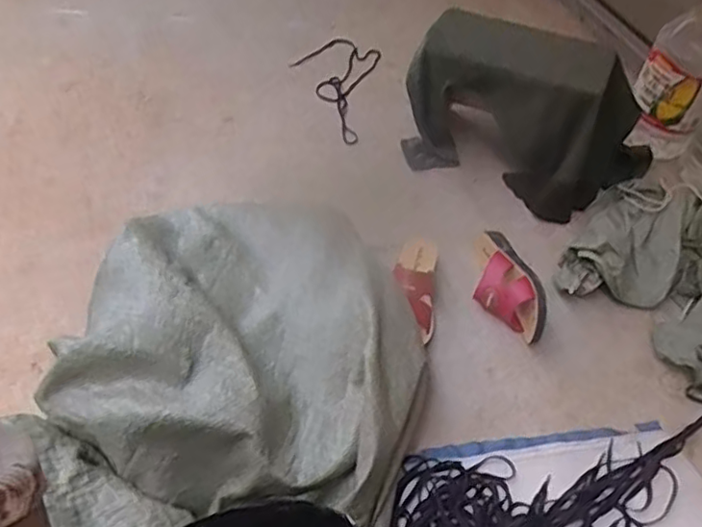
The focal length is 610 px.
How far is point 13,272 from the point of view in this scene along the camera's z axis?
1058 millimetres

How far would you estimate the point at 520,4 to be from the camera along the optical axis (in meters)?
1.851

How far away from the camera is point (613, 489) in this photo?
2.719 feet

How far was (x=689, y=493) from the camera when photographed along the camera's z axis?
83.3 cm

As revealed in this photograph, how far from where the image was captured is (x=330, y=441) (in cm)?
76.1

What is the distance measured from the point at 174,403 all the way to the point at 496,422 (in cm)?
46.5

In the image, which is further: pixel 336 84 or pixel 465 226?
pixel 336 84

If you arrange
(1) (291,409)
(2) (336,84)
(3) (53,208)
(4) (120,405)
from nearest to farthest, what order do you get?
1. (4) (120,405)
2. (1) (291,409)
3. (3) (53,208)
4. (2) (336,84)

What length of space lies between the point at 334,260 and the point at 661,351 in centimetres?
53.2

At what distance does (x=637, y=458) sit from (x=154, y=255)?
71.8 cm

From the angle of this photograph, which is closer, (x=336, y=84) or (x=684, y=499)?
(x=684, y=499)

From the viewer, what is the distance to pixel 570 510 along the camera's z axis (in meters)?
0.800

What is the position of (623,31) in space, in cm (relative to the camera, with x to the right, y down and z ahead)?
(81.5, -69.5, 182.7)

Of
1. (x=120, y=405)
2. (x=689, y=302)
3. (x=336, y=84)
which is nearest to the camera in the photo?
(x=120, y=405)

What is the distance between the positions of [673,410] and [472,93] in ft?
2.180

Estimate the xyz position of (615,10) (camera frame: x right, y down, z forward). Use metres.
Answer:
(0.790, -0.756, 1.822)

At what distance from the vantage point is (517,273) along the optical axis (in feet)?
3.252

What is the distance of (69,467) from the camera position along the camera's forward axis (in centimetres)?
72.8

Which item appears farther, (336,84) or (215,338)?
(336,84)

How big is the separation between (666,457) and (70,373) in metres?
0.801

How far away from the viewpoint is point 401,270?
1.013 metres

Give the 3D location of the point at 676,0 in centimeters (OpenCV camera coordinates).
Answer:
(89.7, -72.5, 168.4)

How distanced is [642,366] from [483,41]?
63.5 cm
